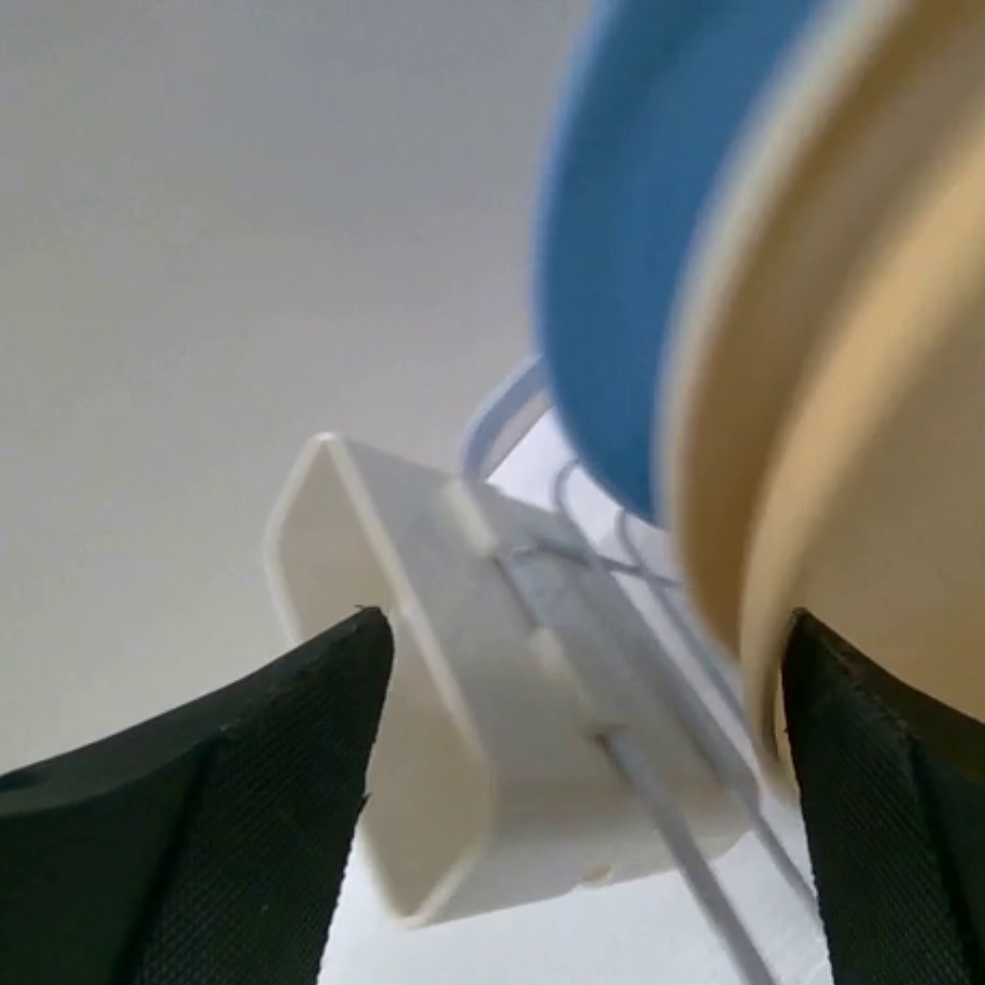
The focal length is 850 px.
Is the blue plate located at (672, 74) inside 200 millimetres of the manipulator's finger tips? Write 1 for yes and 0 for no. 1
